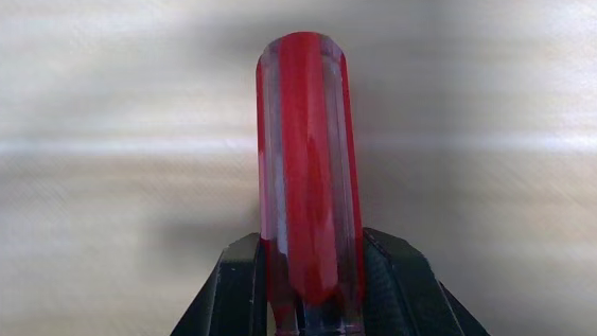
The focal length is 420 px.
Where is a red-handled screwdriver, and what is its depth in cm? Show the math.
Pixel: (306, 237)
Opposite edges: (261, 230), (360, 224)
Size in pixels = √((360 - 261)² + (230 - 224)²) = 99 px
True size ≈ 2.2 cm
Distance = focal length · true size / size in pixels = 420 · 2.2 / 99 = 9.3 cm
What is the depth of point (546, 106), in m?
0.118
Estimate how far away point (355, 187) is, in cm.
9.3
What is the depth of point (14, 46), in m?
0.137
